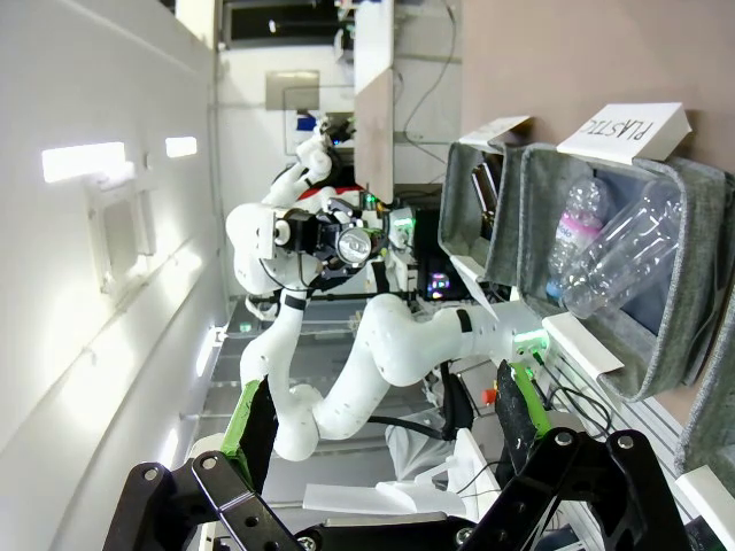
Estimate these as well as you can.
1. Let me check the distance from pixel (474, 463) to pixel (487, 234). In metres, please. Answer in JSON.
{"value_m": 0.61}
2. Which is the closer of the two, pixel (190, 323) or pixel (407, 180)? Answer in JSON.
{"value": "pixel (407, 180)"}
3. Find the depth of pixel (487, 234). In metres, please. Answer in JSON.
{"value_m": 0.82}
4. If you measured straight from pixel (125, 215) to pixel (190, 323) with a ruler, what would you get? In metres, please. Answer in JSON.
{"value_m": 1.66}
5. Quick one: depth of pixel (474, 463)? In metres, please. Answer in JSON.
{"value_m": 1.02}
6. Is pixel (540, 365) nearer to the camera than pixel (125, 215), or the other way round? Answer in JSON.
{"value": "pixel (540, 365)"}
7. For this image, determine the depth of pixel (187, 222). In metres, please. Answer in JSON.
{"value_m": 4.12}
